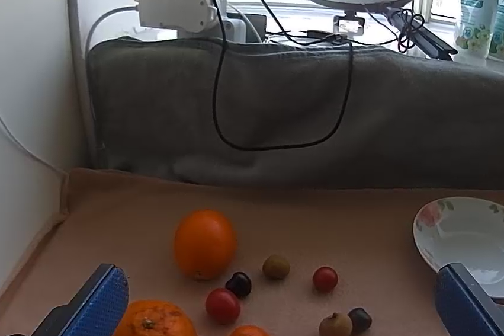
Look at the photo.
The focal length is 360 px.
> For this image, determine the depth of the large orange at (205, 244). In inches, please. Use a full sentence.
The depth of the large orange at (205, 244) is 13 in.
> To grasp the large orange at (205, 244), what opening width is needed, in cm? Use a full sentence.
A gripper closing on the large orange at (205, 244) needs an opening of about 7 cm.
